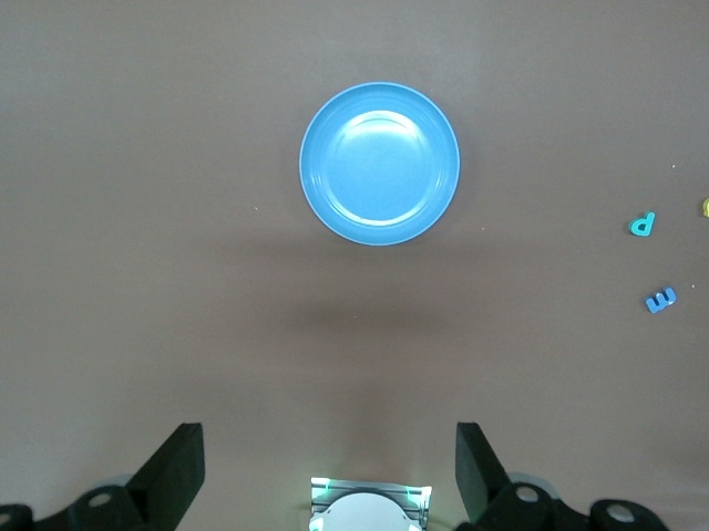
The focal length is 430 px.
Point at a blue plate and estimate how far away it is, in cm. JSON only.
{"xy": [380, 157], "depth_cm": 54.3}
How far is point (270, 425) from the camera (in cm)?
66.2
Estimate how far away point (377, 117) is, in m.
0.530
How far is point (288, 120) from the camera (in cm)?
53.9
